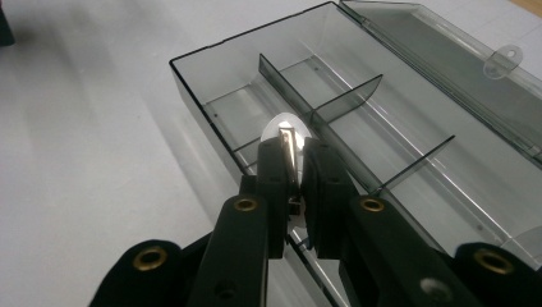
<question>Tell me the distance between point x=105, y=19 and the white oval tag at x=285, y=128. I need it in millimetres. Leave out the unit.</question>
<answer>234</answer>
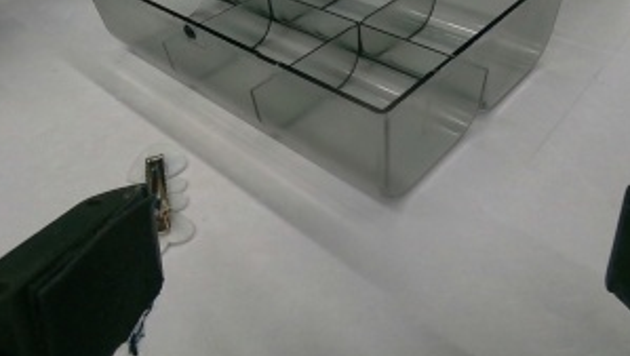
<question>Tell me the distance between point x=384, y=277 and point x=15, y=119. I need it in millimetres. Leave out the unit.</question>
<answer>188</answer>
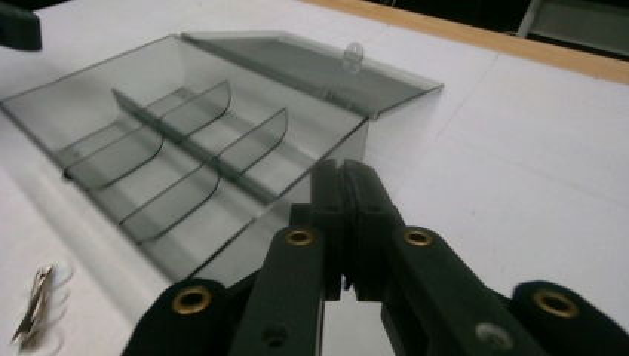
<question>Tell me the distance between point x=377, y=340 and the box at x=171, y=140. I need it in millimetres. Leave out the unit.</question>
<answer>171</answer>
